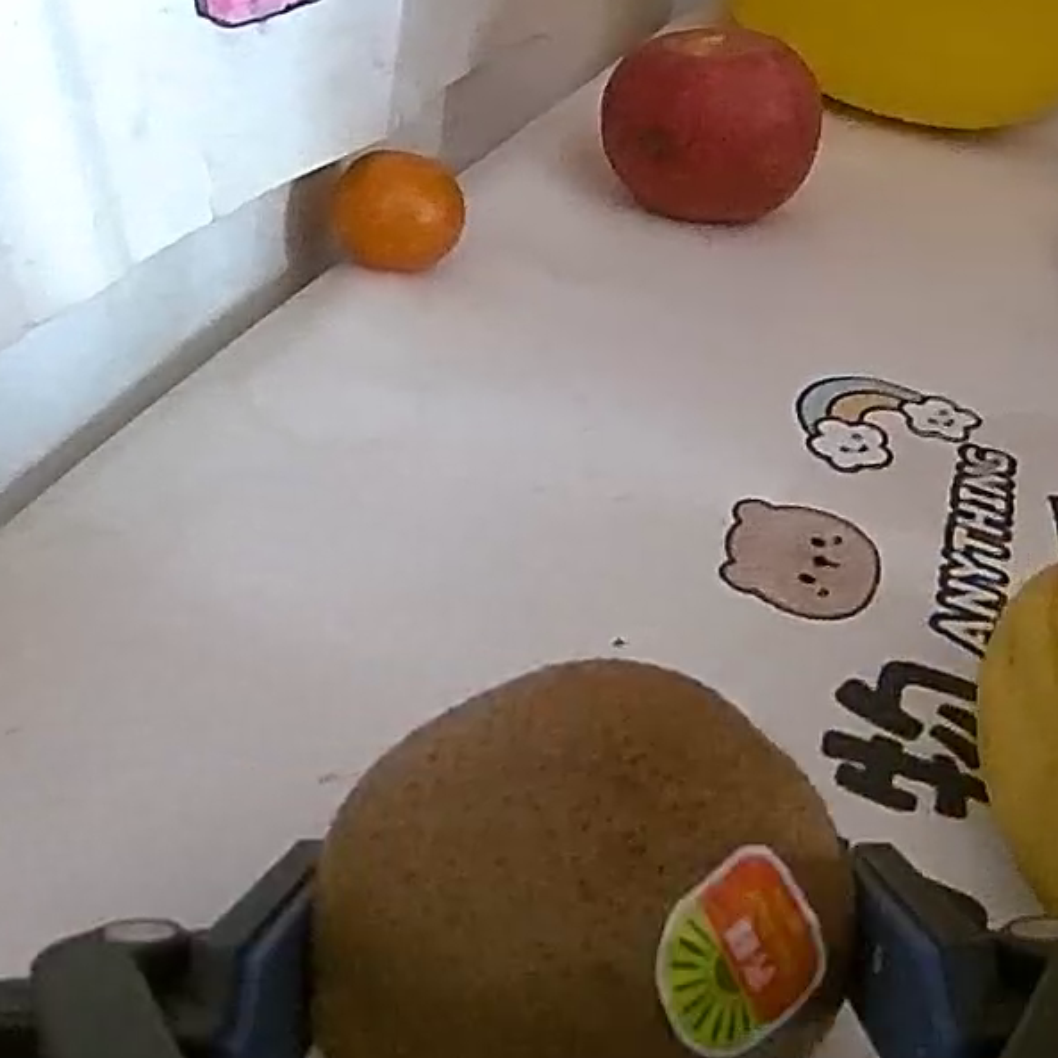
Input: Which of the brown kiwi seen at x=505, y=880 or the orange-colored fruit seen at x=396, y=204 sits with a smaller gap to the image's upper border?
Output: the orange-colored fruit
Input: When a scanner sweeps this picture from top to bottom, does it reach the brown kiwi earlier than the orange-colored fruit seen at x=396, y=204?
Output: no
